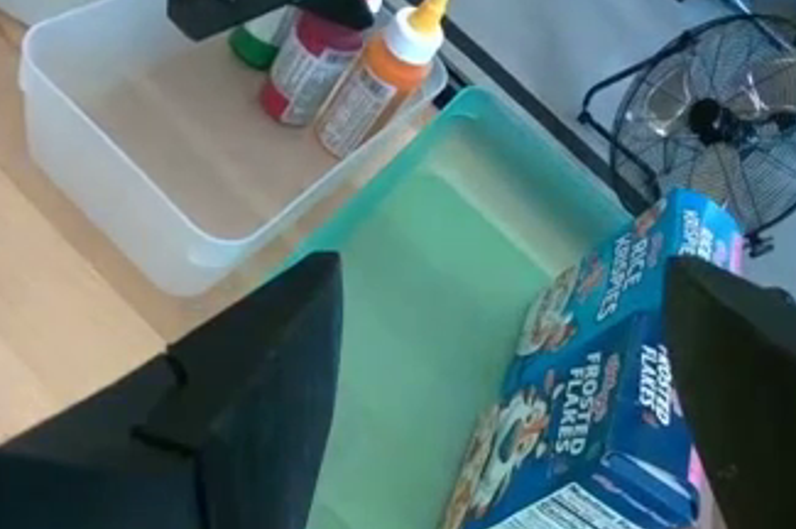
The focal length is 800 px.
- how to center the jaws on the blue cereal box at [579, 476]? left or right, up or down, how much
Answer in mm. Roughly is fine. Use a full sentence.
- Move 39 mm right and 147 mm down to align with the blue cereal box at [579, 476].
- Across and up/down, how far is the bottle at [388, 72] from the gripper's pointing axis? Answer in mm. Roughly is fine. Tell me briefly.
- Shift 36 mm left and 47 mm down.
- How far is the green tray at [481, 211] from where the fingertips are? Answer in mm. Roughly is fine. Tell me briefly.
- 373 mm, roughly.
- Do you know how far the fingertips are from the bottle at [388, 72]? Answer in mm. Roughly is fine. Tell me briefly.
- It measures 300 mm.
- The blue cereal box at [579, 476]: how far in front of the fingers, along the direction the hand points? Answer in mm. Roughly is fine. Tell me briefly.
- Roughly 124 mm ahead of the tips.
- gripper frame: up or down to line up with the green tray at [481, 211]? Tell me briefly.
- Go down.
